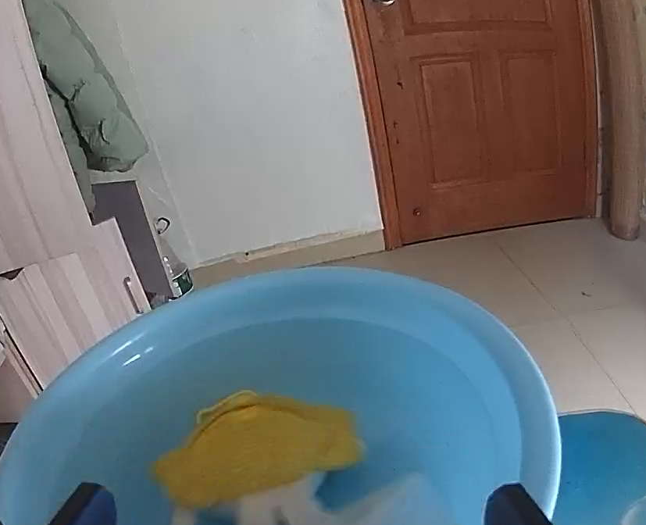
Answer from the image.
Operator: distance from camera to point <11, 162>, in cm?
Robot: Roughly 74 cm.
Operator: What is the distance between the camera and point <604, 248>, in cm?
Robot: Roughly 148 cm from the viewpoint.
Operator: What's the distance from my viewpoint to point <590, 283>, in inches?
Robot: Depth: 52 in.
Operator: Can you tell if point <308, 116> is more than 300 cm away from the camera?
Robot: No
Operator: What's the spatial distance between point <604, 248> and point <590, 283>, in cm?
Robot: roughly 26 cm
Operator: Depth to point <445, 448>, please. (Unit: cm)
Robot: Estimated at 20 cm.
